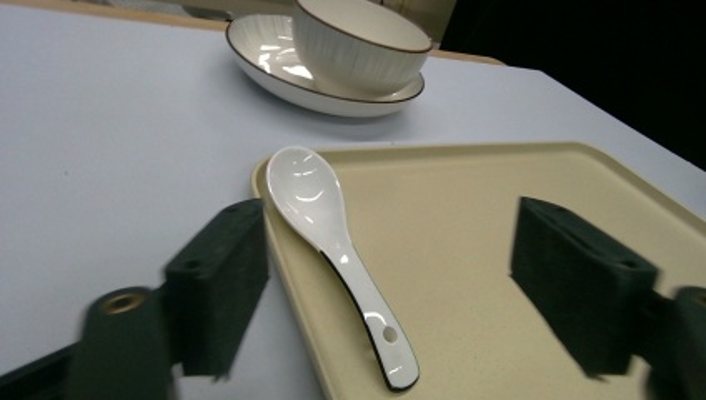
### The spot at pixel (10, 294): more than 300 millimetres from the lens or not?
no

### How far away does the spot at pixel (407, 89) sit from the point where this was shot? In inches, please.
In this image, the depth of the spot at pixel (407, 89) is roughly 12 inches.

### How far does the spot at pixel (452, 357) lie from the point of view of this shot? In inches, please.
From the viewpoint of this photo, the spot at pixel (452, 357) is 6 inches away.

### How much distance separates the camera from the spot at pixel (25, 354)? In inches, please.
The range from the camera to the spot at pixel (25, 354) is 5 inches.

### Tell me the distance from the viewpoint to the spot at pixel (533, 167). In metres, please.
The depth of the spot at pixel (533, 167) is 0.33 metres.

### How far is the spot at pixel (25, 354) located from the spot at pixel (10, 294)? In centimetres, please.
The real-world distance between the spot at pixel (25, 354) and the spot at pixel (10, 294) is approximately 3 centimetres.

